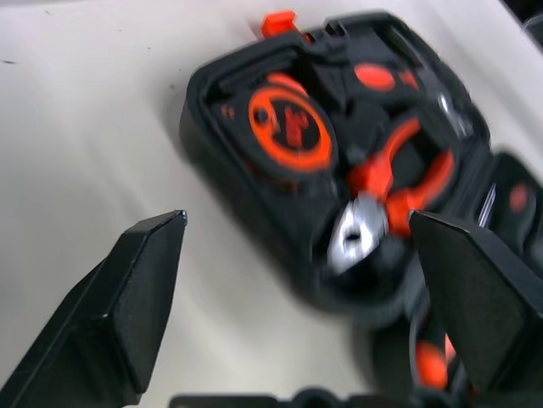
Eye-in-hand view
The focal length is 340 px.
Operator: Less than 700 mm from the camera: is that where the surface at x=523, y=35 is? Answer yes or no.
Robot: Yes
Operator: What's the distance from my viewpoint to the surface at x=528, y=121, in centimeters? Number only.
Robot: 37.0
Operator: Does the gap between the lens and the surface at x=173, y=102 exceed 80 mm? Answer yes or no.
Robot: Yes
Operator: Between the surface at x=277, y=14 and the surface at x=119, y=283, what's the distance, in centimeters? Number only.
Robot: 21.0
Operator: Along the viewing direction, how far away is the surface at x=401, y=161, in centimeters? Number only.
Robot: 20.2
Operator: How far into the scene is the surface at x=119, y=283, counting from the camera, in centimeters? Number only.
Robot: 6.4
